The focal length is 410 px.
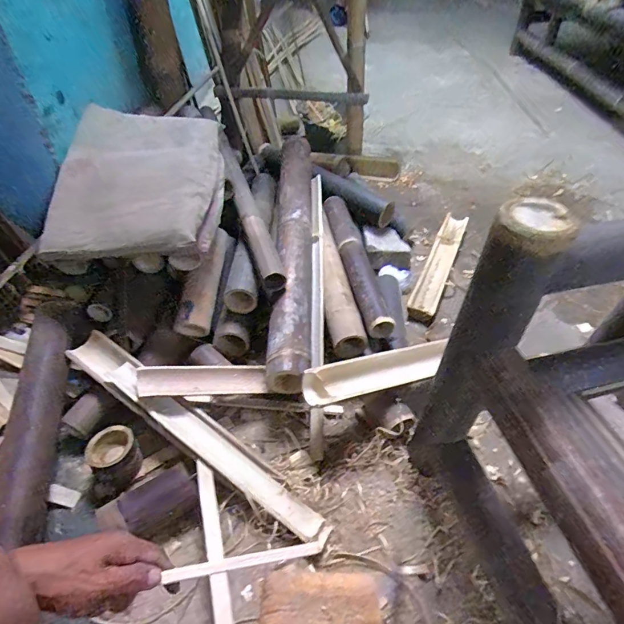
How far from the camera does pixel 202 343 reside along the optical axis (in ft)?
2.772

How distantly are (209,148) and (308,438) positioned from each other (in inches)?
24.88

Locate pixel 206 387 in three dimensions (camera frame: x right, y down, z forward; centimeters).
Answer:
(-19.3, 13.8, 75.0)

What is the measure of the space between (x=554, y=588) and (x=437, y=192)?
45.35 inches

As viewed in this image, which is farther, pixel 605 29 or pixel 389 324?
pixel 605 29

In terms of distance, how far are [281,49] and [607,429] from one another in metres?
2.370

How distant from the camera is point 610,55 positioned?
1.746 meters

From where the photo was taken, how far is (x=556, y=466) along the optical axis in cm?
38.6

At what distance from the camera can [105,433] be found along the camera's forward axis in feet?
2.201

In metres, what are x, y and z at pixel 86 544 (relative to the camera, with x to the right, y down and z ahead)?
(-0.218, 0.224, 0.395)

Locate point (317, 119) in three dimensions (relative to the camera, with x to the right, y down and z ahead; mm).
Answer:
(18, -635, 1349)

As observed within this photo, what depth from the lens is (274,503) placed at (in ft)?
2.140

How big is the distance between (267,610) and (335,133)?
130.6 centimetres

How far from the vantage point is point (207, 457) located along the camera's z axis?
0.685 metres

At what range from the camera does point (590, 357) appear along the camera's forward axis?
0.488m

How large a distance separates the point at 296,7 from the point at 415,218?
4.650 feet

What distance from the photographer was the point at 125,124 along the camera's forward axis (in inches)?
34.51

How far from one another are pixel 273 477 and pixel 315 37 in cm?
233.4

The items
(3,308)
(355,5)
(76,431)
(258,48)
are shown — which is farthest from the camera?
(258,48)

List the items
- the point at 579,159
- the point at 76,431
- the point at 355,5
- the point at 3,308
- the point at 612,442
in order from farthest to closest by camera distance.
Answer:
the point at 579,159 → the point at 355,5 → the point at 3,308 → the point at 76,431 → the point at 612,442

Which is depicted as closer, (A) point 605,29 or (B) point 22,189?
(B) point 22,189

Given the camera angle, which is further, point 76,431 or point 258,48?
point 258,48

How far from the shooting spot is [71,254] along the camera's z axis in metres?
0.750
